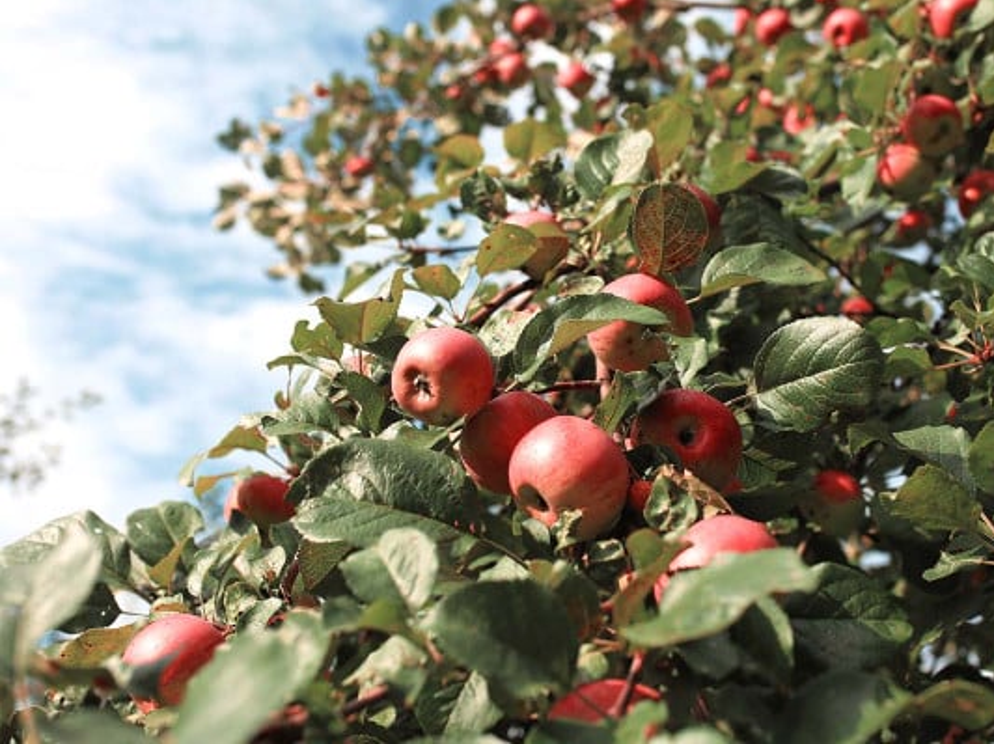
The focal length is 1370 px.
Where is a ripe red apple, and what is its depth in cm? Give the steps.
Position in the image: (569, 474)
Opposite edges: (519, 442), (621, 506)
Size in the image = √((621 − 519)² + (506 − 442)²) = 120 px
Real size ≈ 6.4 cm
Depth = focal length × real size / size in the image = 1370 × 6.4 / 120 = 73.1 cm
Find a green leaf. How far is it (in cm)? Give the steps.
Position in the image: (718, 595)
Opposite edges: (625, 636), (799, 560)
Size in the image = √((799 − 625)² + (636 − 560)²) = 190 px
Real size ≈ 7.9 cm
Depth = focal length × real size / size in the image = 1370 × 7.9 / 190 = 57.0 cm
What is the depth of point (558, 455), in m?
0.715
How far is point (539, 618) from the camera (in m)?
0.612
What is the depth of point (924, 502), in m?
0.782
